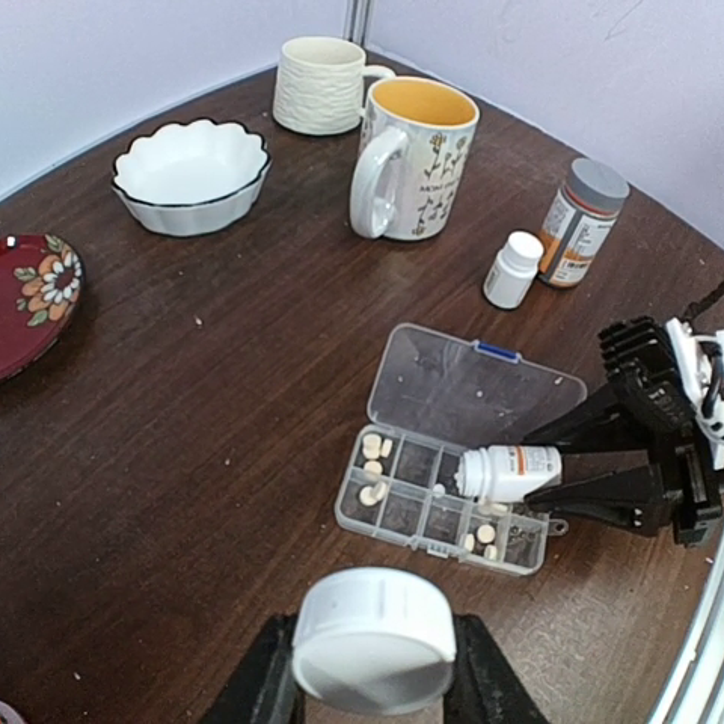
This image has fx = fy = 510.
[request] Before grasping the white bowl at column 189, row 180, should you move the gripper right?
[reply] No
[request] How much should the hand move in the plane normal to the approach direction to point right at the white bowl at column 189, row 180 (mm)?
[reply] Left: 172mm; up: 77mm
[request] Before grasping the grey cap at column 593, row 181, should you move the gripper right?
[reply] Yes
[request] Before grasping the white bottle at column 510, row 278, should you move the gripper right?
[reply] Yes
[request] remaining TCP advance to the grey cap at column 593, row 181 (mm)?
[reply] 314mm
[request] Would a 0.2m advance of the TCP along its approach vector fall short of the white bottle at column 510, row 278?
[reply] Yes
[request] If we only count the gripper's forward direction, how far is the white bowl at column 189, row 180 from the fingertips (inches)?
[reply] 15.8in
